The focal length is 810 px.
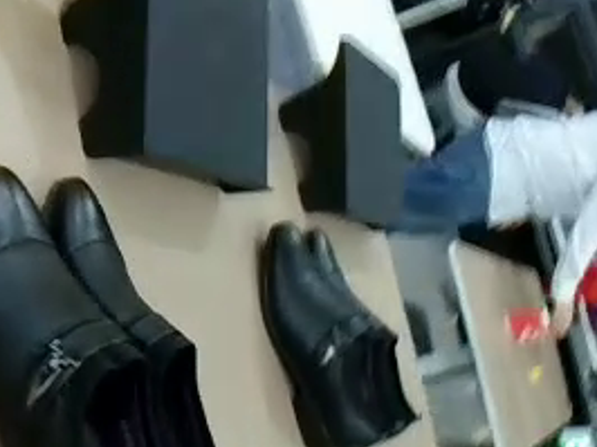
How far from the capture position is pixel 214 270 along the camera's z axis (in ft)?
2.66

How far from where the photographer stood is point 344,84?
1053mm

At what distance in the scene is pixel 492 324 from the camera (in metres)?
2.16

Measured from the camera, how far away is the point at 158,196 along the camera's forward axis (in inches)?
30.01

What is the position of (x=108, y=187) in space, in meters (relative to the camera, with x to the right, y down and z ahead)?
(-0.165, -0.033, 0.701)

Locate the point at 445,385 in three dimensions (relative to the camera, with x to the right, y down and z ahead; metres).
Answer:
(0.381, 0.408, 2.041)

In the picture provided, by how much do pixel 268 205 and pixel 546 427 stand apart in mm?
1760

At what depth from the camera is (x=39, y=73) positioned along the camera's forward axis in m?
0.66

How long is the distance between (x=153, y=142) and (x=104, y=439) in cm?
26.9

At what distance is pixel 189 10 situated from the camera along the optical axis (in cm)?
73.3

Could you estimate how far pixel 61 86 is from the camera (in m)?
0.68

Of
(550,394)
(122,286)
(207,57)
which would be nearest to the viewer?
(122,286)

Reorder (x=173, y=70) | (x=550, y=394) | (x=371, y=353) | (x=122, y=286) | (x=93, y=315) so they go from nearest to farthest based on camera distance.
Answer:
(x=93, y=315)
(x=122, y=286)
(x=173, y=70)
(x=371, y=353)
(x=550, y=394)

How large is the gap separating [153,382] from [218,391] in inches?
9.09

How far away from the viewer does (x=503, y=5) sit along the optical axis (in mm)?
4705

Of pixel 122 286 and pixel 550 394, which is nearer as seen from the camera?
pixel 122 286

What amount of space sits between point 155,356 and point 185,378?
0.04 meters

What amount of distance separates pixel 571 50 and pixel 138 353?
14.853ft

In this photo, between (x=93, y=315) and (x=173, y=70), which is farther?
(x=173, y=70)

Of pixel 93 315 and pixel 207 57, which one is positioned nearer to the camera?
pixel 93 315

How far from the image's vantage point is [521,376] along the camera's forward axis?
2293mm

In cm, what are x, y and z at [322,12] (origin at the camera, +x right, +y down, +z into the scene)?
(4.3, -36.5, 137.7)

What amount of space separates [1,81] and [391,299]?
75.1 cm
